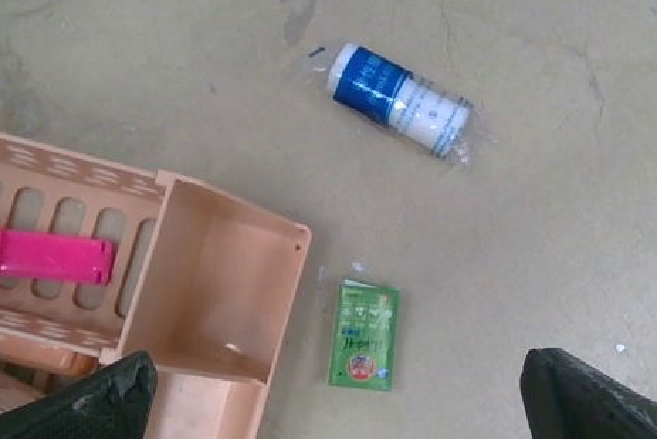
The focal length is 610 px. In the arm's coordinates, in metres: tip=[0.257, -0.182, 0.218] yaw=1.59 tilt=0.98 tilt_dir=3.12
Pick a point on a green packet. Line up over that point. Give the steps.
Green packet: pixel (363, 333)
Spot straight below the gripper: (344, 356)
Gap right in the picture ≈ 0.010 m
Gap up in the picture ≈ 0.013 m
Picture right, in the arm's axes = (cos(yaw), sin(yaw)) = (cos(1.59), sin(1.59)) = (-0.019, 1.000)
Picture up, in the arm's axes = (-sin(yaw), cos(yaw)) = (-1.000, -0.019)
Move = gap right × picture right + gap up × picture up = 0.010 × (-0.019, 1.000) + 0.013 × (-1.000, -0.019) = (-0.013, 0.010) m
New position = tip + move = (0.257, -0.182) + (-0.013, 0.010) = (0.244, -0.172) m
Length of the move = √((-0.013)² + 0.010²) = 0.016 m
Lined up before the move (within 0.02 m)? 0.016 < 0.02, so yes
